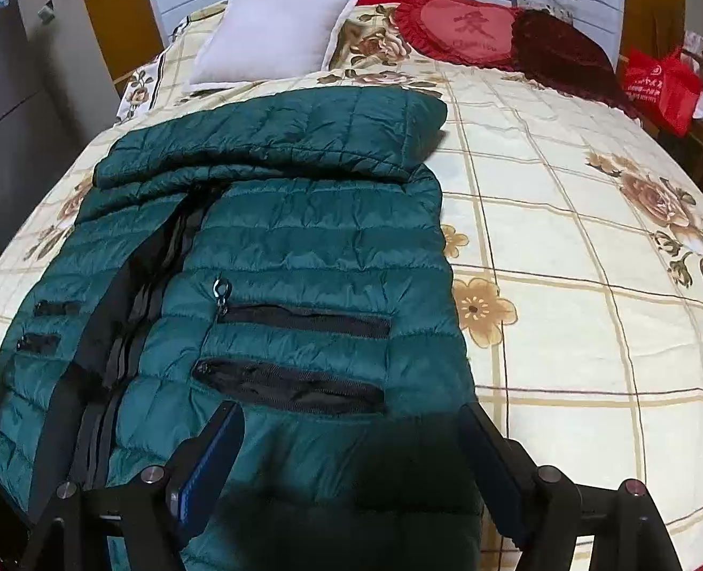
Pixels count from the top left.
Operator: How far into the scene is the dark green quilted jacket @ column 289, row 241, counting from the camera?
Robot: About 9.5 inches
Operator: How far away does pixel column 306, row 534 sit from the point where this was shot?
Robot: About 4.4 inches
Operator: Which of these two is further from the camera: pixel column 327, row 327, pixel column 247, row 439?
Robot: Pixel column 327, row 327
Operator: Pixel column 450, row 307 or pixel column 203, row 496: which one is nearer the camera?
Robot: Pixel column 203, row 496
